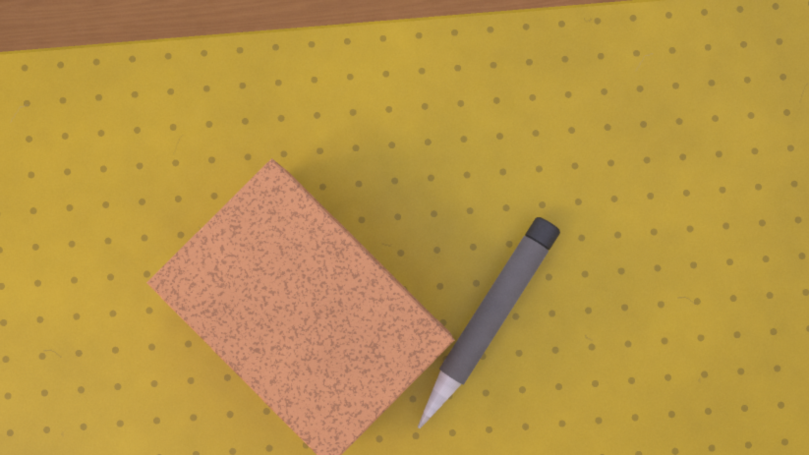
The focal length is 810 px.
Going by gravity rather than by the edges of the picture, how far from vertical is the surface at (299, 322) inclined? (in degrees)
90°
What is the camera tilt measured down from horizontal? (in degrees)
87°
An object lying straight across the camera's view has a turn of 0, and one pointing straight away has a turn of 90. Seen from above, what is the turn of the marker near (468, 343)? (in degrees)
57°
